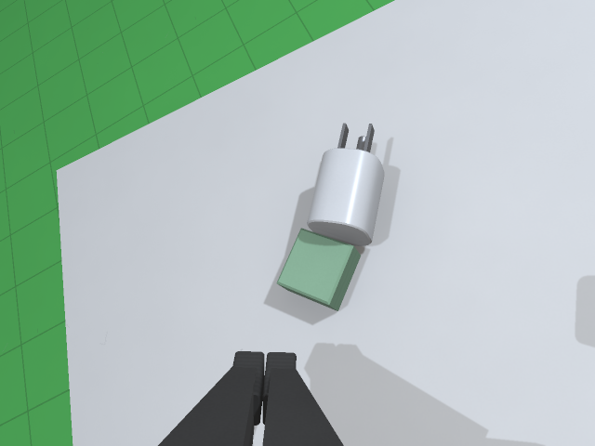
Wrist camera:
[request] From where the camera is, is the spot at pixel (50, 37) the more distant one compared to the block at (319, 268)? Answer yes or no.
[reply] yes
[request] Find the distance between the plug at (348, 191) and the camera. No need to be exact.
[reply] Its depth is about 20 centimetres.
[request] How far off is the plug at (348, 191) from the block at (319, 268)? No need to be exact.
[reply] About 4 centimetres apart.
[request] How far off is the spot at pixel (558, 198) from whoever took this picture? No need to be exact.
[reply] 20 centimetres from the camera.
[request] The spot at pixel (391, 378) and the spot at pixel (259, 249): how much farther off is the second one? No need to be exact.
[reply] Something like 4 centimetres.
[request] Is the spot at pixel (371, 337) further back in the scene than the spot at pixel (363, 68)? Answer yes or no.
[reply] no
